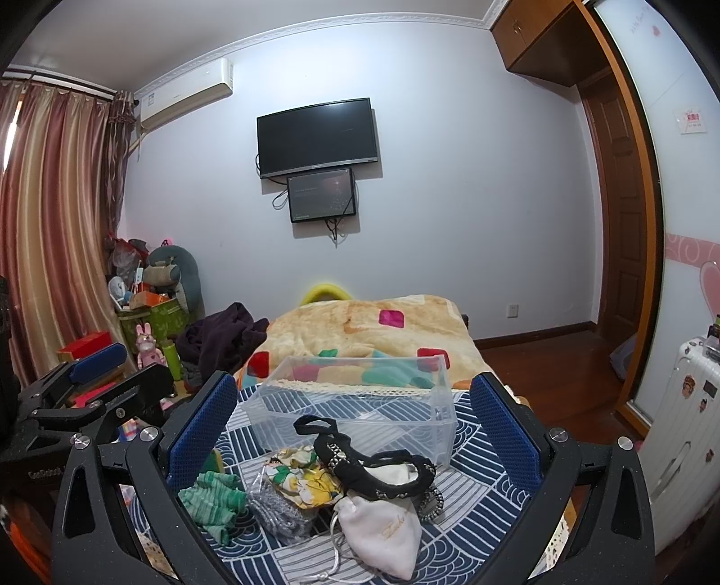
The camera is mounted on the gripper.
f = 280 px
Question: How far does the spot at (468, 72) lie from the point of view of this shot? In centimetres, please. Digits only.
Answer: 131

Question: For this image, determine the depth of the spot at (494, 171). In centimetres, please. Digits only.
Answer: 149

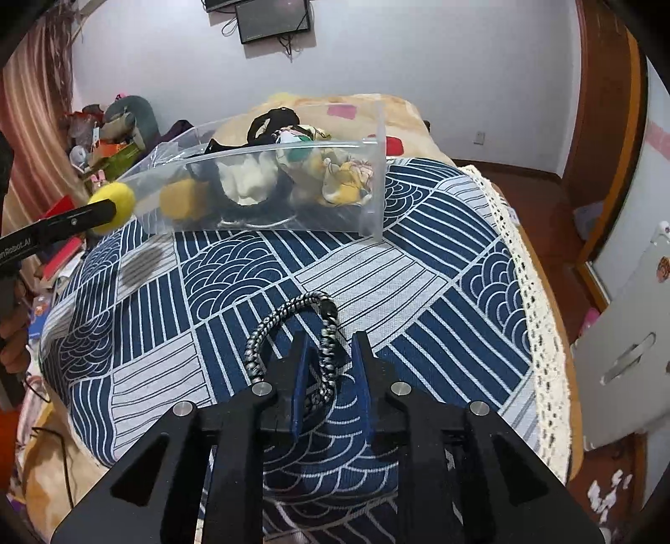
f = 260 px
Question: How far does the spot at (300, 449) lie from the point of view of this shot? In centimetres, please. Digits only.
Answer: 10

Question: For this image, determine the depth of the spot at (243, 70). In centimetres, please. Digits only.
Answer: 111

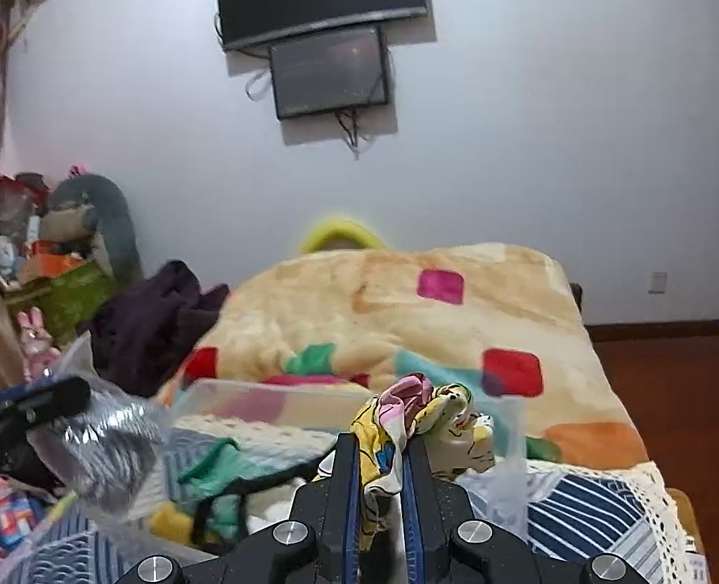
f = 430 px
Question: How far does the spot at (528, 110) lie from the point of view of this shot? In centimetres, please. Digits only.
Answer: 135

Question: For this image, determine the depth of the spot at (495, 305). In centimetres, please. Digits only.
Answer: 74

